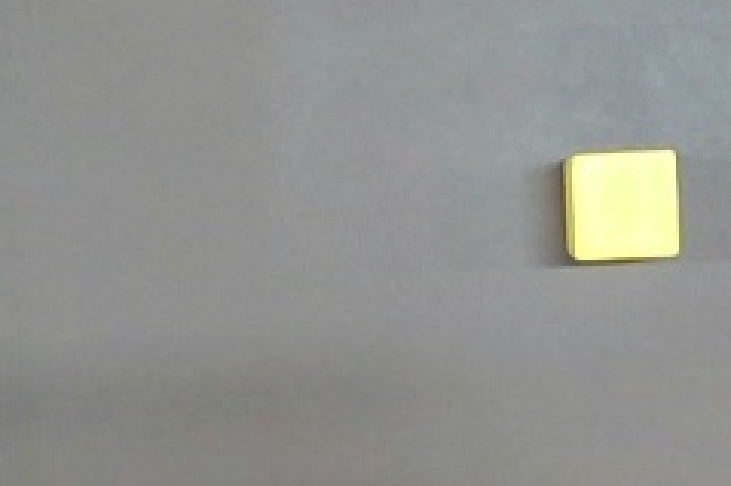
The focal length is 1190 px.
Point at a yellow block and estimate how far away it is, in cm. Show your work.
Location: (625, 200)
Edge pixels: (568, 208), (678, 203)
Apparent size = √((678 − 568)² + (208 − 203)²) = 110 px
Actual size ≈ 5.1 cm
Distance from the camera = focal length × actual size / apparent size = 1190 × 5.1 / 110 = 55.2 cm
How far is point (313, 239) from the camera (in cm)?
59.8
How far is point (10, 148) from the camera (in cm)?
59.5
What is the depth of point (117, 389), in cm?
60.7
